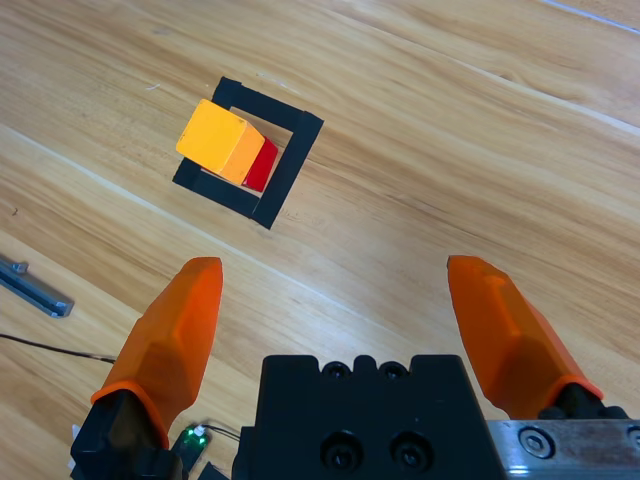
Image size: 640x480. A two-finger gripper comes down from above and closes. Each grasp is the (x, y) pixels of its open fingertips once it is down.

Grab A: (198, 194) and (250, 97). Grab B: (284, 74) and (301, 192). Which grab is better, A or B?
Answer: A

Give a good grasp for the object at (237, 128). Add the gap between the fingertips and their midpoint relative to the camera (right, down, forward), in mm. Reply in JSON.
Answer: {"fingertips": [[219, 93], [240, 207]], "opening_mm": 88, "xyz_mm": [-66, -73, 288]}

